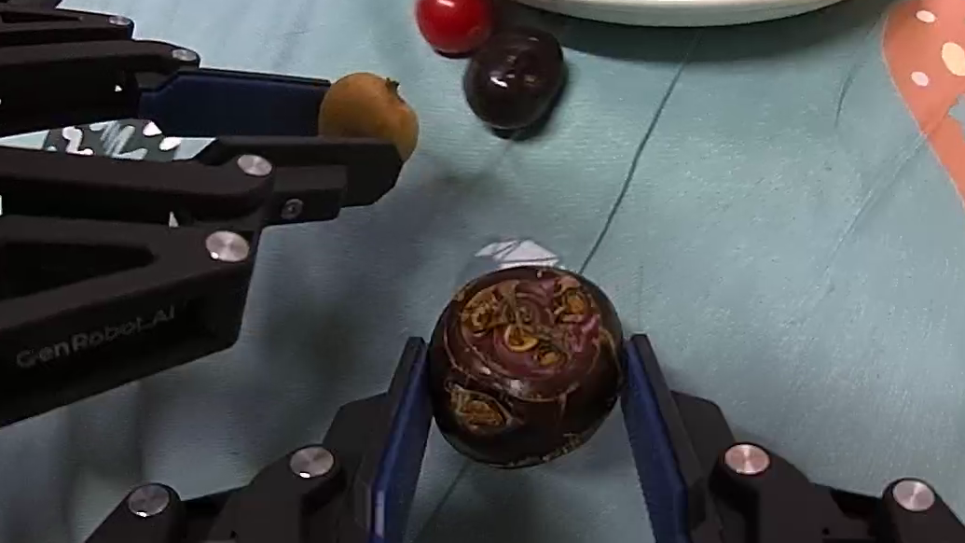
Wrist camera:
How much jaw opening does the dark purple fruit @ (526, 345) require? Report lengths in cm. around 3.8 cm
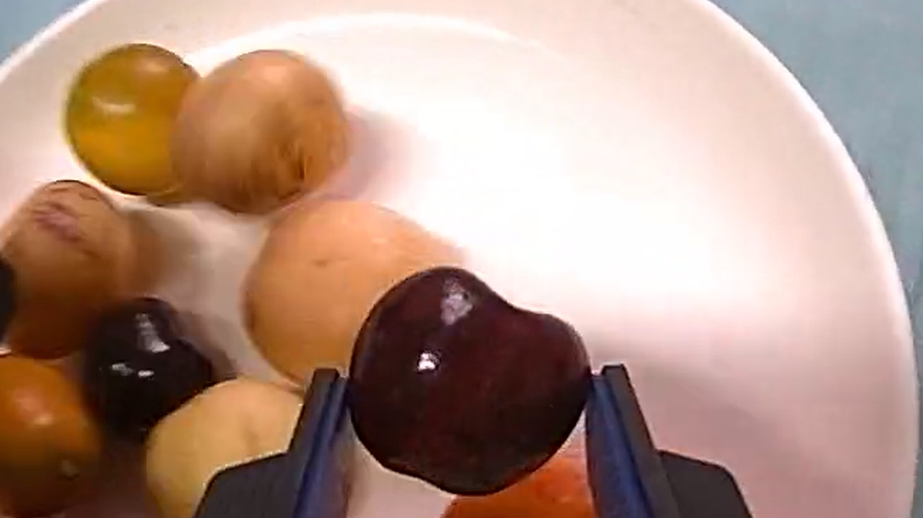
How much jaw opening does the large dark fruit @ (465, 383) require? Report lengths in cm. around 3.1 cm
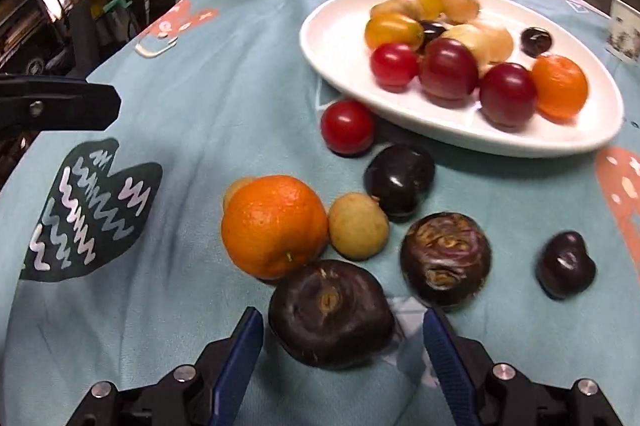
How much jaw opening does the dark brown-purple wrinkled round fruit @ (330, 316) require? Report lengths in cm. around 4.4 cm
